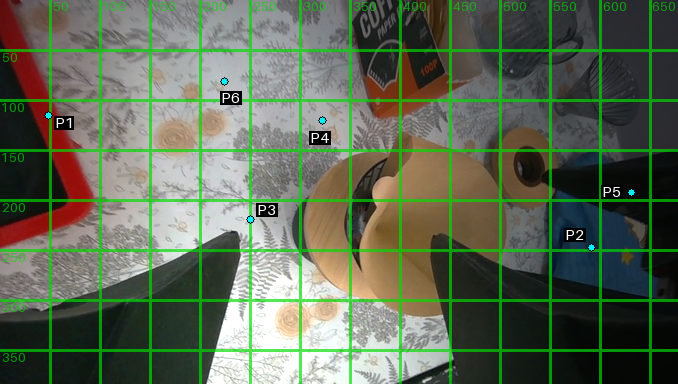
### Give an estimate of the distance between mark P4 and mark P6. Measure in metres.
approximately 0.120 meters

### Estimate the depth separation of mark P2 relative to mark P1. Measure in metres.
approximately 0.241 meters

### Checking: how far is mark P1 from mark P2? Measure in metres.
approximately 0.659 meters

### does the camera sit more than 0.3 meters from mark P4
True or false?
true

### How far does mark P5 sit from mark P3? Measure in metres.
approximately 0.336 meters

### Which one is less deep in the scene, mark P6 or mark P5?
mark P5

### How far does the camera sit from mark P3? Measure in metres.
approximately 0.384 meters

